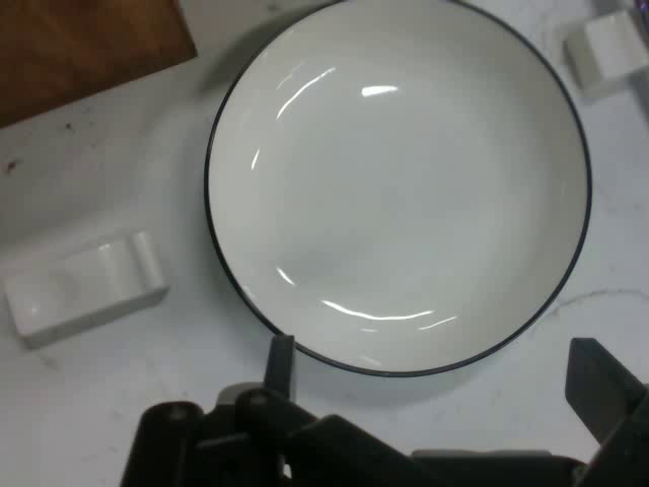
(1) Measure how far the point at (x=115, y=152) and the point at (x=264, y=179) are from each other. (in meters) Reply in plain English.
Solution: The distance is about 0.077 meters.
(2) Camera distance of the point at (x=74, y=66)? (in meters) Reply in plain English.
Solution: It's 0.286 meters away.
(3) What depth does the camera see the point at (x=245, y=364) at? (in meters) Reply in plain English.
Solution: It's 0.306 meters away.
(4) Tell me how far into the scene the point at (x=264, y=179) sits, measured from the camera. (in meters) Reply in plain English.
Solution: Depth: 0.311 meters.
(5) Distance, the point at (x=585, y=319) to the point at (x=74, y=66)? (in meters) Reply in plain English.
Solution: That's roughly 0.279 meters.
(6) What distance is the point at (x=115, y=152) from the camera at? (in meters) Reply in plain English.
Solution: It's about 0.314 meters away.
